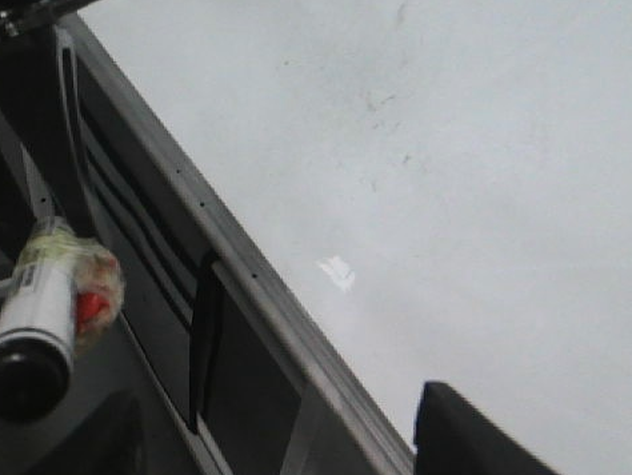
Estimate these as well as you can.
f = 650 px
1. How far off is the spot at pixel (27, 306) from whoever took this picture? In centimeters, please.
15.5 cm
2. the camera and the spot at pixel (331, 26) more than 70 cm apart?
no
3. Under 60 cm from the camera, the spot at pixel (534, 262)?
yes
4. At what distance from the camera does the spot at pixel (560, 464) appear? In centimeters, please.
25.7 cm
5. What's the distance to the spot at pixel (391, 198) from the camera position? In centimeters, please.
32.6 cm
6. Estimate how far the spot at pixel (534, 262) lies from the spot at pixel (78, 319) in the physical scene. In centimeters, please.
19.2 cm
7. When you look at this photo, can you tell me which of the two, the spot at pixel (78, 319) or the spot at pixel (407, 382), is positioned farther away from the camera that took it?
the spot at pixel (407, 382)
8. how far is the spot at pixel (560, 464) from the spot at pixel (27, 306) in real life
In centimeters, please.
20.6 cm
